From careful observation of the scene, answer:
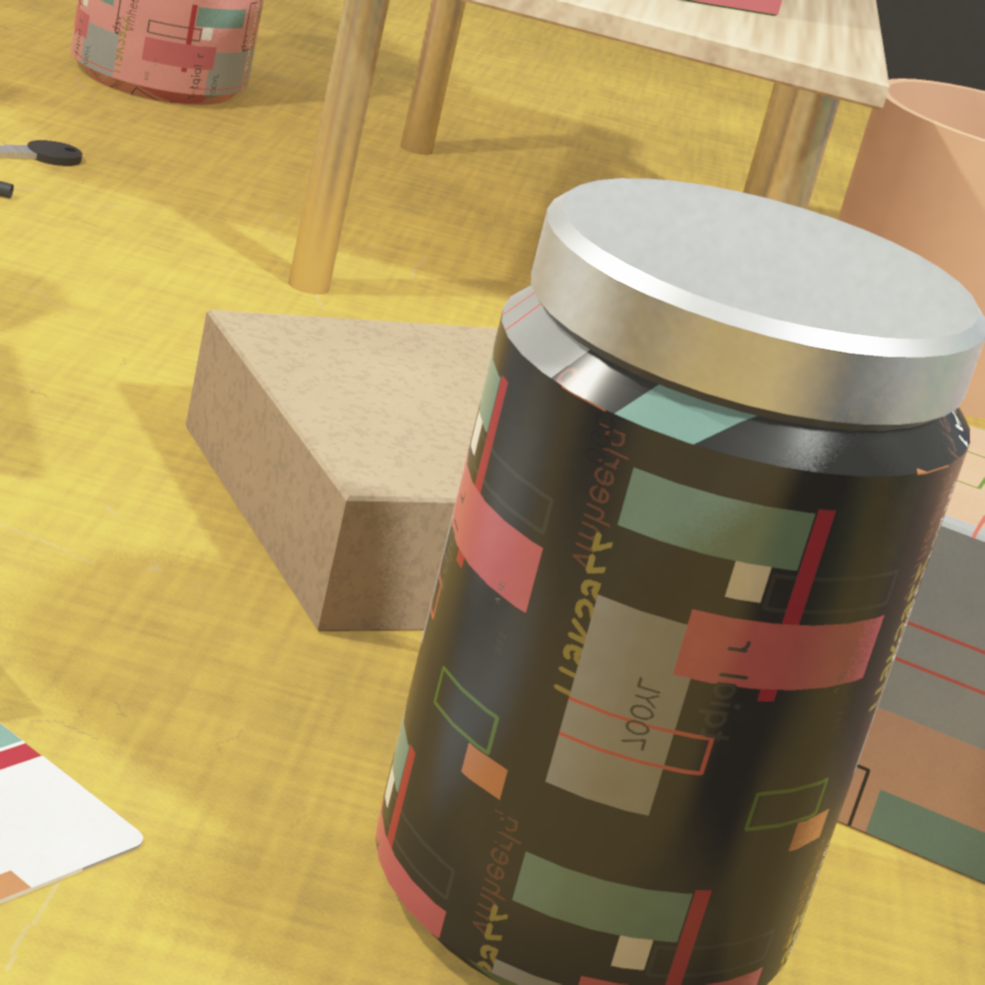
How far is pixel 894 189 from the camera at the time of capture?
671 millimetres

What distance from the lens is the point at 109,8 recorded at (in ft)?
2.587

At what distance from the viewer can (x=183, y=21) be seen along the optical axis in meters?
0.786

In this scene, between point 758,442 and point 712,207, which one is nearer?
point 758,442

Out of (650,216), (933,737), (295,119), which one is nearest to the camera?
(650,216)

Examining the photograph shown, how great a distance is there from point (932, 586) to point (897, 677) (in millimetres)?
21

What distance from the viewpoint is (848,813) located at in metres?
0.427

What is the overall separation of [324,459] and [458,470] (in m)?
0.031

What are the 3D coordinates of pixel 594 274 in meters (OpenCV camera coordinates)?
(0.015, -0.033, 0.312)

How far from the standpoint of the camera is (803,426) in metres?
0.309

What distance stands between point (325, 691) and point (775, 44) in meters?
0.260

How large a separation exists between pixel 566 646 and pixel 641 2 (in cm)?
32.8

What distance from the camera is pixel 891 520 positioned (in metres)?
0.317

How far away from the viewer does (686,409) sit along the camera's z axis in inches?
12.12

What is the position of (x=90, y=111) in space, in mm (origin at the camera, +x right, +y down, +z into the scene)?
(-148, -140, 769)

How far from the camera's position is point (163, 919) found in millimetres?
350

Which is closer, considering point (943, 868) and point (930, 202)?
point (943, 868)
